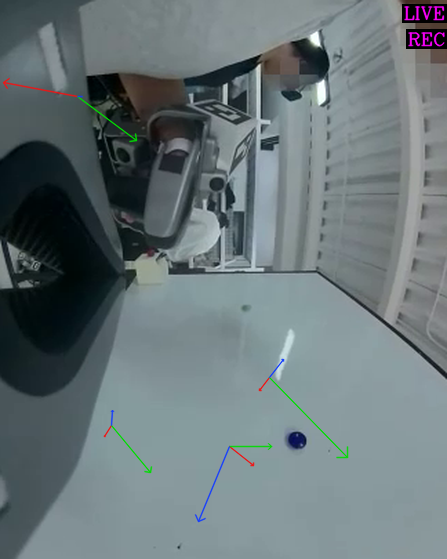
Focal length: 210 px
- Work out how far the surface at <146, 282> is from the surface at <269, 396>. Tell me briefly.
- About 64.4 cm apart.
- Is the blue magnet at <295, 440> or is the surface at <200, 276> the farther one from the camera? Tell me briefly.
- The surface at <200, 276> is more distant.
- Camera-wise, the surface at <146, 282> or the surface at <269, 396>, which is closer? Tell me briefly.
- The surface at <269, 396>.
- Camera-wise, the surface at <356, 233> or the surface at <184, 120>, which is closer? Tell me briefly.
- It's the surface at <184, 120>.
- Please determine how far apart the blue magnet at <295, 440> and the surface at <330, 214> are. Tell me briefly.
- roughly 301.5 cm
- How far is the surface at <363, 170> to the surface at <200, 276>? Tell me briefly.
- Looks like 230.7 cm.
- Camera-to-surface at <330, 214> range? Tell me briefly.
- About 269.0 cm from the camera.
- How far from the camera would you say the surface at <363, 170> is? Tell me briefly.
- Looks like 194.0 cm.
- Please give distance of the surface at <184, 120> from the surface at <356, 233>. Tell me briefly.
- Looks like 262.8 cm.
